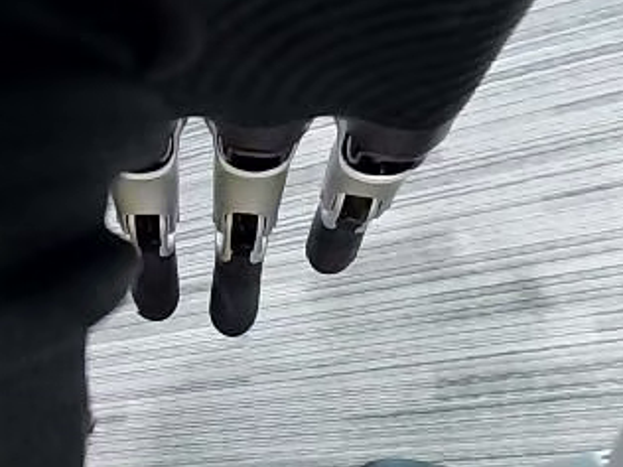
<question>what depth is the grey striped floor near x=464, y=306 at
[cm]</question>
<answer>From where the picture was taken, the grey striped floor near x=464, y=306 is about 60.9 centimeters away.</answer>
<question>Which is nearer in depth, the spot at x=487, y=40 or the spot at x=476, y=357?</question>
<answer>Of the spot at x=487, y=40 and the spot at x=476, y=357, nearest the camera position is the spot at x=487, y=40.</answer>
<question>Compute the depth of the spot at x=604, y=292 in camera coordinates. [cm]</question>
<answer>The spot at x=604, y=292 appears at a camera distance of 59.6 centimeters.</answer>
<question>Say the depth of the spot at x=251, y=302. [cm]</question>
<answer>From the lens, the spot at x=251, y=302 is about 18.0 centimeters away.</answer>
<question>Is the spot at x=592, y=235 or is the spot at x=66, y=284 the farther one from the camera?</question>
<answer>Checking the spot at x=592, y=235 against the spot at x=66, y=284, the farther from the camera turns out to be the spot at x=592, y=235.</answer>
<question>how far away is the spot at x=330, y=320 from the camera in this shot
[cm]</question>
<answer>The camera is separated from the spot at x=330, y=320 by 62.5 centimeters.</answer>
